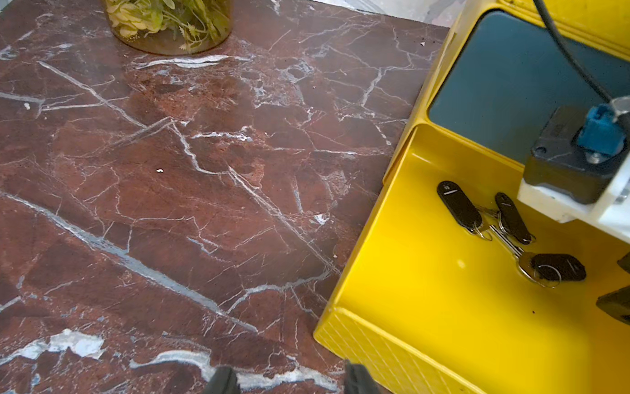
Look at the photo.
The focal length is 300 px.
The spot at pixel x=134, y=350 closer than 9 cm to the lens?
no

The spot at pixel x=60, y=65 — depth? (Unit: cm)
~29 cm

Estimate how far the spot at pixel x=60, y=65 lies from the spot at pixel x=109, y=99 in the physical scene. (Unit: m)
~0.07 m

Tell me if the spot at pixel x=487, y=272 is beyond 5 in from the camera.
yes

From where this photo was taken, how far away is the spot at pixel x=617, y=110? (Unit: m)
~0.13 m

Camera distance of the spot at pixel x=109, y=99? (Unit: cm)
~28 cm

